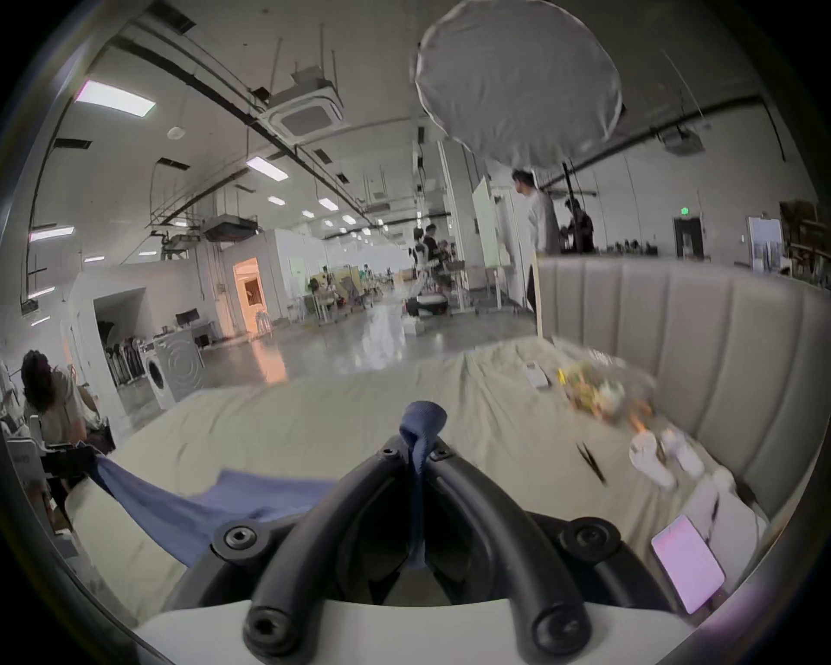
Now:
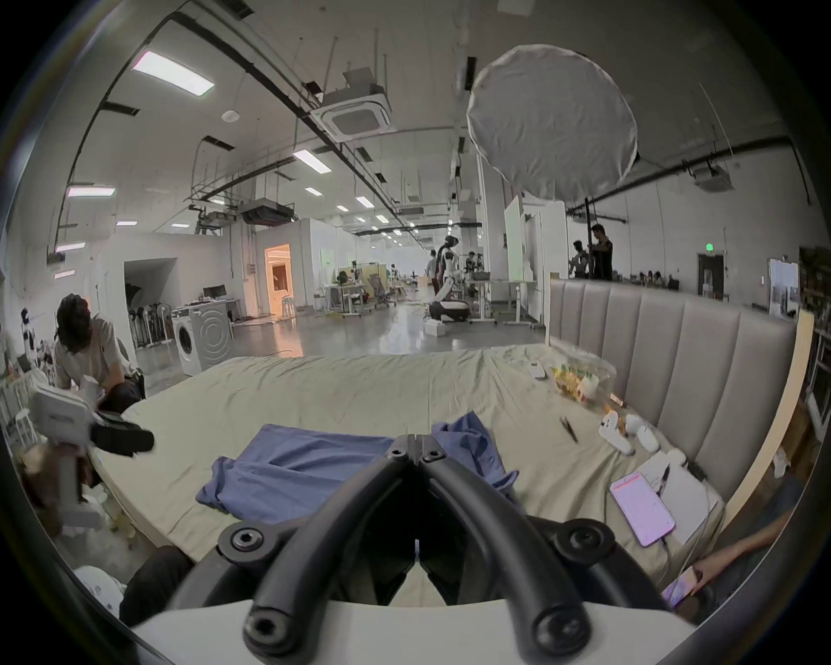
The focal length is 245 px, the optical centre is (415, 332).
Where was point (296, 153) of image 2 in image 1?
[250, 162]
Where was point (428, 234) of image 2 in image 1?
[397, 230]
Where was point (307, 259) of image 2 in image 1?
[277, 271]
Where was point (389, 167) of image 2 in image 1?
[349, 166]
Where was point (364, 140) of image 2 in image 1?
[320, 142]
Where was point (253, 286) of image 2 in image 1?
[226, 306]
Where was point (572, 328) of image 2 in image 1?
[572, 314]
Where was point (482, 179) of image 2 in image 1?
[446, 167]
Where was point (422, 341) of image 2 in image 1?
[404, 340]
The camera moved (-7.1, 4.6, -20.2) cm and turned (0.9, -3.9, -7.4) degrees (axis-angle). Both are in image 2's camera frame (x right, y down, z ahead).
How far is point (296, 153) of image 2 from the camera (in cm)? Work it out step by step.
Match in image 1: (250, 162)
Lens distortion: too large to triangulate
Estimated depth ≈ 338.3 cm
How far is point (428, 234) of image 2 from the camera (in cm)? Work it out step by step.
Match in image 1: (397, 230)
Lens distortion: small
Without the rotation = (397, 230) rotated by (-0.9, 3.9, 7.4) degrees = (427, 234)
Shift in x = 427 - 428 = -1 px, too small to triangulate
Estimated depth ≈ 745.4 cm
